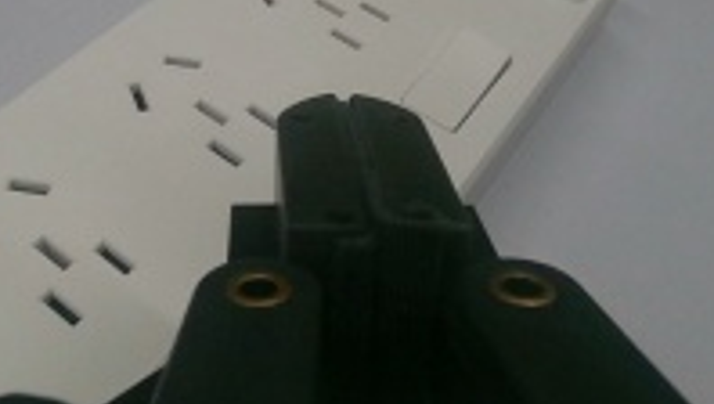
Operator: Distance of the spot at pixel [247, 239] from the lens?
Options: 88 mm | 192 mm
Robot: 88 mm
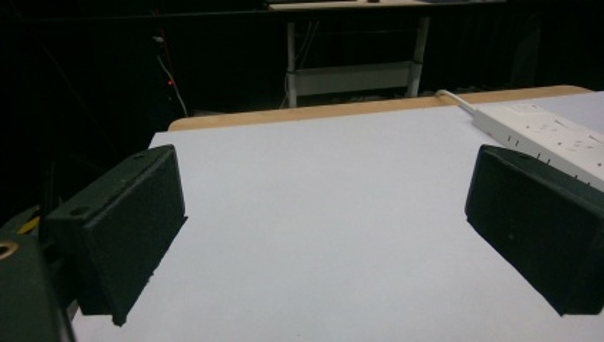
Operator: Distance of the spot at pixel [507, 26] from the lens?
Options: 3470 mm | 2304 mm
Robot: 2304 mm
